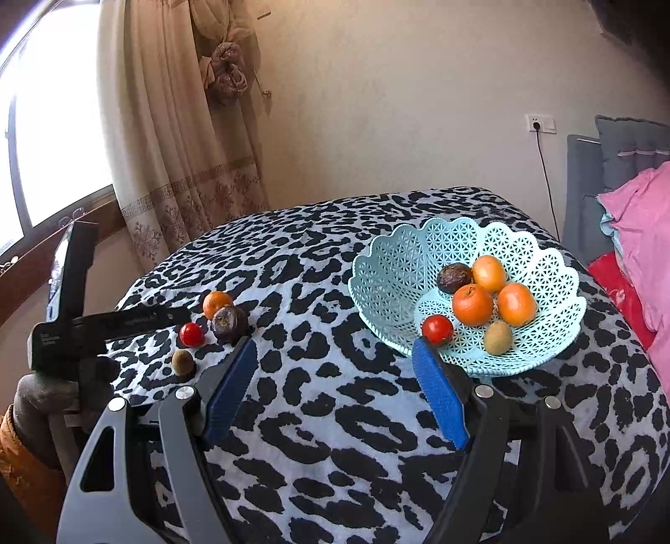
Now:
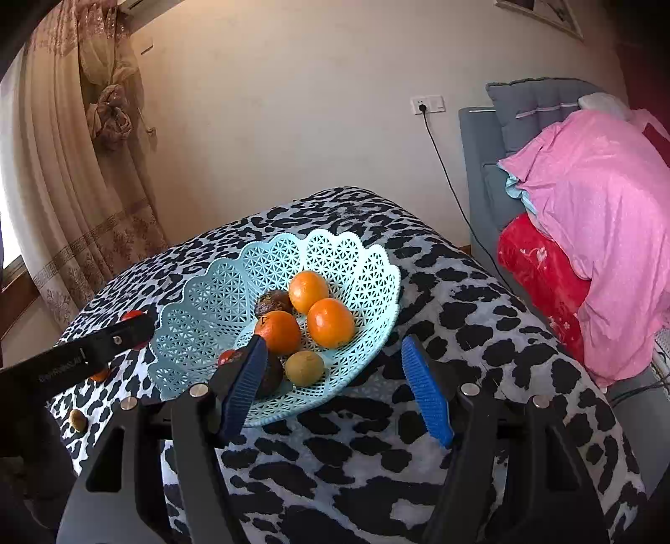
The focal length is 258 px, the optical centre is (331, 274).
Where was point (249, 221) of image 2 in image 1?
[390, 198]
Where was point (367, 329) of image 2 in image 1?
[543, 315]
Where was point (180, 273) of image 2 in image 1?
[320, 231]
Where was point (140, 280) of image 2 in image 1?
[263, 230]
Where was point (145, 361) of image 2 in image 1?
[292, 311]
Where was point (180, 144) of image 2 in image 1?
[296, 112]
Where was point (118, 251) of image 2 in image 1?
[218, 201]
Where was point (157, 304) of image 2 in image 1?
[300, 256]
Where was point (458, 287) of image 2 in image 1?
[593, 299]
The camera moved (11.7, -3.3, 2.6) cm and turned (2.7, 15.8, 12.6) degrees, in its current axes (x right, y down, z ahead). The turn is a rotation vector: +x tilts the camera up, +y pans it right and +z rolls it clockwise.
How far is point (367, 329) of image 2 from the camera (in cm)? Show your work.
In image 1: (543, 315)
Lens distortion: too large to triangulate
Depth by eye ≈ 19.4 cm
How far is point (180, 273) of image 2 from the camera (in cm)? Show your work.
In image 1: (320, 231)
Lens distortion: too large to triangulate
Depth by eye ≈ 41.1 cm
